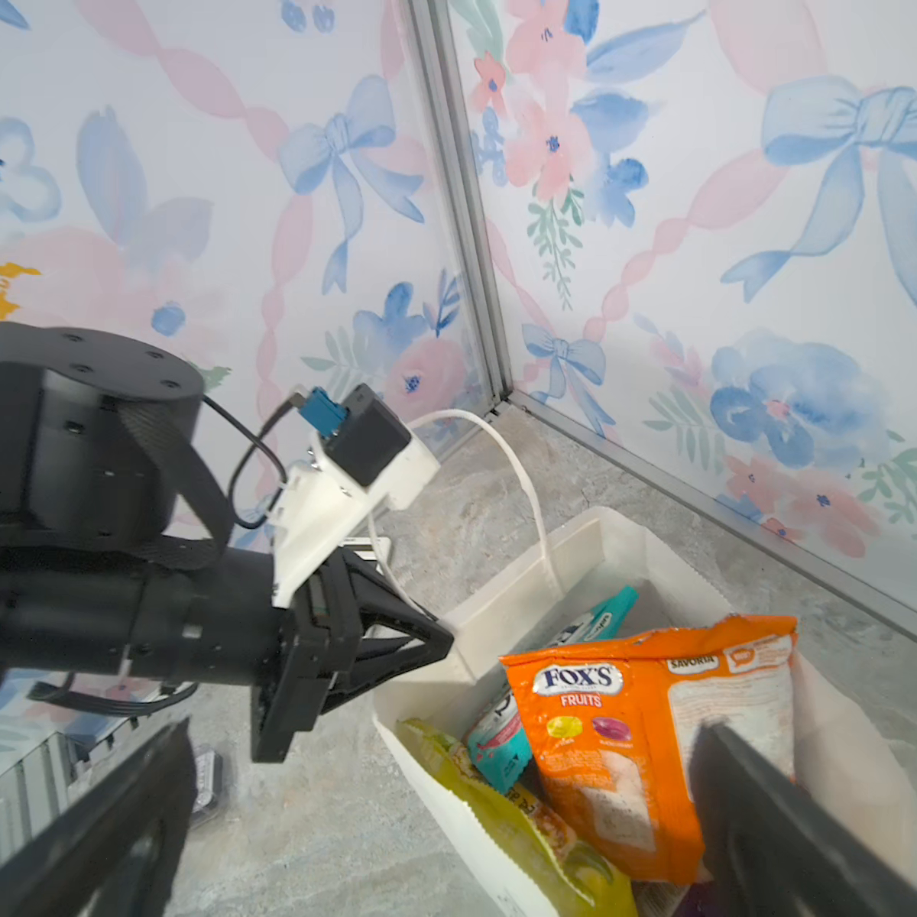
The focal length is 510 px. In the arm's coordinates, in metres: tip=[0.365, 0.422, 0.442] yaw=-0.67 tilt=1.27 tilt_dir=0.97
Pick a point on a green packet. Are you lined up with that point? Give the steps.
Green packet: at (542, 848)
Where the gripper would land, going straight down: (531, 896)
Offset right in the image ≈ 0.007 m
Offset up in the image ≈ 0.016 m
Image right, in the arm's axes = (cos(yaw), sin(yaw)) = (cos(-0.67), sin(-0.67)) = (0.784, -0.621)
Image up, in the arm's axes = (-sin(yaw), cos(yaw)) = (0.621, 0.784)
Move = offset right × image right + offset up × image up = 0.007 × (0.784, -0.621) + 0.016 × (0.621, 0.784) = (0.015, 0.008) m
Target = tip + move = (0.365, 0.422) + (0.015, 0.008) = (0.380, 0.430) m
Distance to move = √(0.015² + 0.008²) = 0.017 m
Lined up (within 0.02 m)? 0.017 < 0.02, so yes
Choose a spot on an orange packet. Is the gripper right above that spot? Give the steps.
Orange packet: at (614, 701)
Where the gripper would land, going straight down: (531, 896)
Offset right in the image ≈ 0.049 m
Offset up in the image ≈ 0.064 m
Image right, in the arm's axes = (cos(yaw), sin(yaw)) = (cos(-0.67), sin(-0.67)) = (0.784, -0.621)
Image up, in the arm's axes = (-sin(yaw), cos(yaw)) = (0.621, 0.784)
Move = offset right × image right + offset up × image up = 0.049 × (0.784, -0.621) + 0.064 × (0.621, 0.784) = (0.078, 0.020) m
Target = tip + move = (0.365, 0.422) + (0.078, 0.020) = (0.443, 0.442) m
Distance to move = √(0.078² + 0.020²) = 0.081 m
Lined up (within 0.02 m)? 0.081 ≥ 0.02, so no
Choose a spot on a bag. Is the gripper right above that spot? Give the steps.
Bag: at (609, 552)
Where the gripper would land, going straight down: (531, 896)
Offset right in the image ≈ 0.068 m
Offset up in the image ≈ 0.160 m
Image right, in the arm's axes = (cos(yaw), sin(yaw)) = (cos(-0.67), sin(-0.67)) = (0.784, -0.621)
Image up, in the arm's axes = (-sin(yaw), cos(yaw)) = (0.621, 0.784)
Move = offset right × image right + offset up × image up = 0.068 × (0.784, -0.621) + 0.160 × (0.621, 0.784) = (0.153, 0.083) m
Target = tip + move = (0.365, 0.422) + (0.153, 0.083) = (0.518, 0.505) m
Distance to move = √(0.153² + 0.083²) = 0.174 m
Lined up (within 0.02 m)? 0.174 ≥ 0.02, so no
